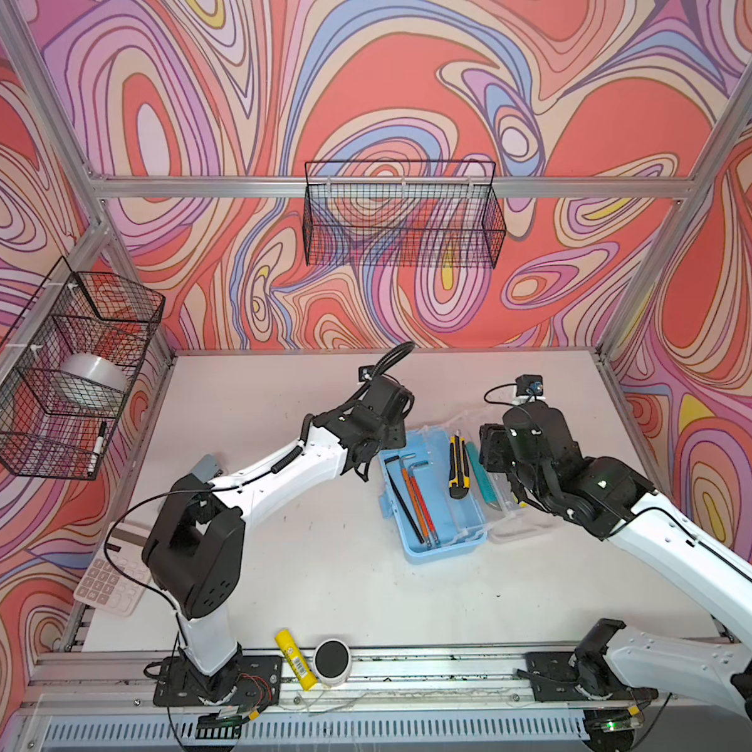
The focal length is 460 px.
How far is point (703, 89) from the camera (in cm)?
81.7
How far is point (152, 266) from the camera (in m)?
1.076
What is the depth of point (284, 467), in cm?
53.9
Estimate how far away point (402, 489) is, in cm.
97.6
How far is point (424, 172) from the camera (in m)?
0.938
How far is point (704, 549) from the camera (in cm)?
45.5
